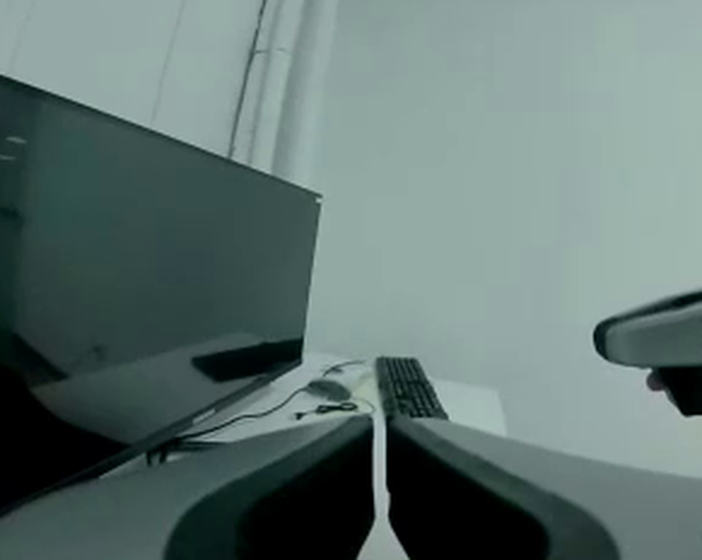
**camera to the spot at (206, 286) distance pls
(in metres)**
0.471

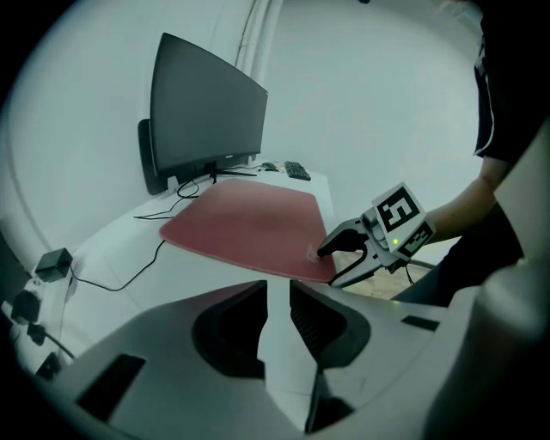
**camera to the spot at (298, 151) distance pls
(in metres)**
1.068

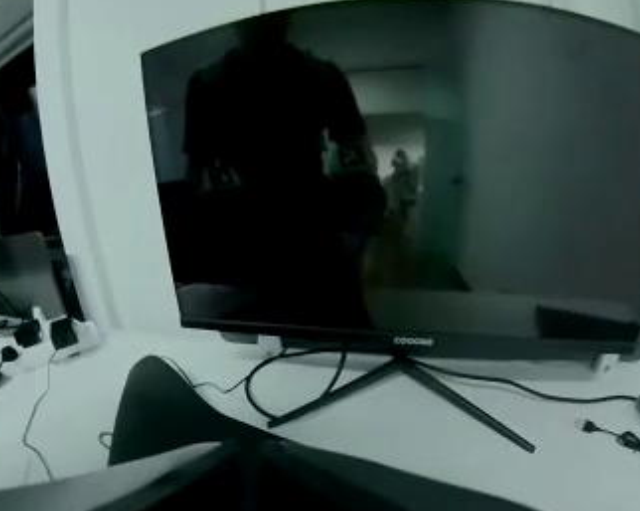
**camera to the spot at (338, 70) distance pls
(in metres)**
0.286

